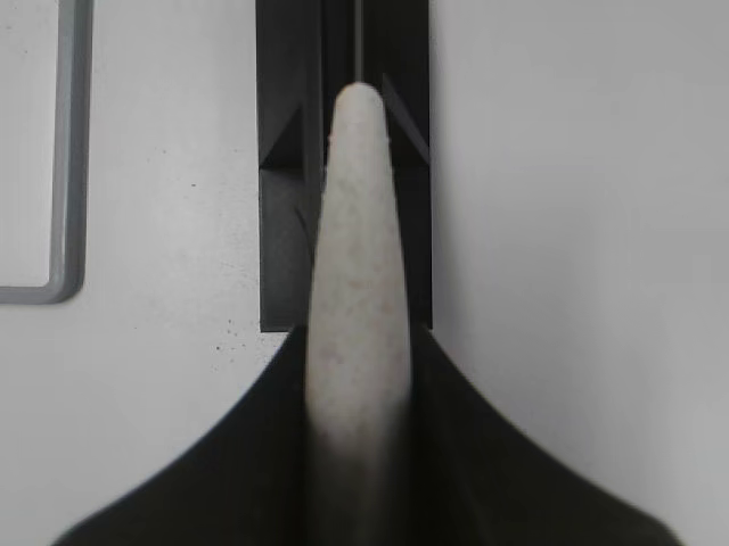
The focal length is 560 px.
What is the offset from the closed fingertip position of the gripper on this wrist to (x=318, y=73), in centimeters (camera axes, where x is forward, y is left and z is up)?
(1.1, 1.0, 6.8)

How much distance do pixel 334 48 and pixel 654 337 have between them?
0.217 metres

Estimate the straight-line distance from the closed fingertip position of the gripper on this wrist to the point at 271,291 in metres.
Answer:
0.141

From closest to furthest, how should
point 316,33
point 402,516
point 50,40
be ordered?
point 402,516
point 316,33
point 50,40

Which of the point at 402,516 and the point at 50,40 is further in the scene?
the point at 50,40

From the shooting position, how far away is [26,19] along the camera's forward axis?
24.8 centimetres

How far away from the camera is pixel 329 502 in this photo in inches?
3.20

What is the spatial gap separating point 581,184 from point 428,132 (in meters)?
0.076

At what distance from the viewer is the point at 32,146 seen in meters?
0.249

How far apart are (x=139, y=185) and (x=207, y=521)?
0.739 ft

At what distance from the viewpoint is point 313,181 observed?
13.6cm

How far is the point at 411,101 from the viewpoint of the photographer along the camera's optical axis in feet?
0.842

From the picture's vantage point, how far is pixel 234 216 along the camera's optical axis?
10.20 inches

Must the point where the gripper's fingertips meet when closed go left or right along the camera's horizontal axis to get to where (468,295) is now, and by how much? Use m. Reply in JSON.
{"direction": "right", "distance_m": 0.049}

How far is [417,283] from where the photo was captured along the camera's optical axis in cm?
25.7

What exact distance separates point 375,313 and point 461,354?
0.180 metres

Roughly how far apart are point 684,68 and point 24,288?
0.318 metres

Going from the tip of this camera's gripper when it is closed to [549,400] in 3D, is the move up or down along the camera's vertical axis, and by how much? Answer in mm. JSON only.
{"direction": "down", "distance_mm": 45}

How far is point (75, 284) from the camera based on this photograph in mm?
254

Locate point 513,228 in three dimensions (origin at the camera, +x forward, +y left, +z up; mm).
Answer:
(263, -69, 11)

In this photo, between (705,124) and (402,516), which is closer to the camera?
(402,516)

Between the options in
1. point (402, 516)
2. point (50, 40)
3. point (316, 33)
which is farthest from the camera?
point (50, 40)

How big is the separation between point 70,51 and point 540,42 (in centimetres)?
21.3

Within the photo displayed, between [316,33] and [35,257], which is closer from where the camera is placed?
[316,33]

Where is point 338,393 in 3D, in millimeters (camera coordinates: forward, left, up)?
(87, 4, -22)

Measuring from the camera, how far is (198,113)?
0.258m

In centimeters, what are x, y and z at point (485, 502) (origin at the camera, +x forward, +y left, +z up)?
(6.1, -1.3, -2.7)
